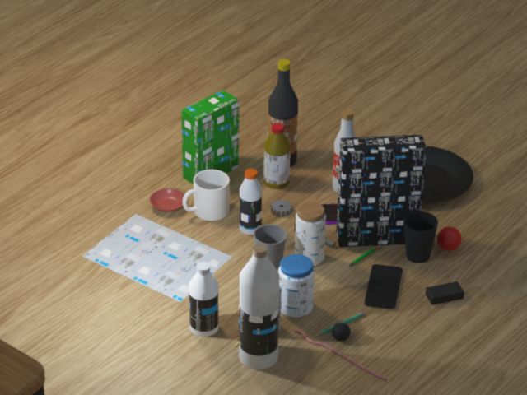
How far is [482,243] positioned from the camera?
4429 mm

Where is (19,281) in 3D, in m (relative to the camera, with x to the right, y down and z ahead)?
(-0.581, 0.201, 4.290)

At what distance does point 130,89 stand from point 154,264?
78.2 centimetres

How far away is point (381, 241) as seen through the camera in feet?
14.474

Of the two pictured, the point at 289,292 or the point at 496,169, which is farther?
the point at 496,169

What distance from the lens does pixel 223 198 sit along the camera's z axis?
4468 mm

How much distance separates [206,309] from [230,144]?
0.655m

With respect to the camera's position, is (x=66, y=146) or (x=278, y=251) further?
(x=66, y=146)

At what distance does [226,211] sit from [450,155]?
0.629m

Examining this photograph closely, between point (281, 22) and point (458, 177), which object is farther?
point (281, 22)

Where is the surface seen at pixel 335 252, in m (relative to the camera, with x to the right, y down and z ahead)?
(0.176, 0.134, 4.396)

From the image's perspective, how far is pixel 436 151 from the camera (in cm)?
471.4

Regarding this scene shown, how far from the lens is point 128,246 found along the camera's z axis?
4404 mm

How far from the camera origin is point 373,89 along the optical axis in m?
4.986

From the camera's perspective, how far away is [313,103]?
4926 mm

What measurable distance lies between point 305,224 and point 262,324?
1.256ft

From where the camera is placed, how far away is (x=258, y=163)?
184.81 inches
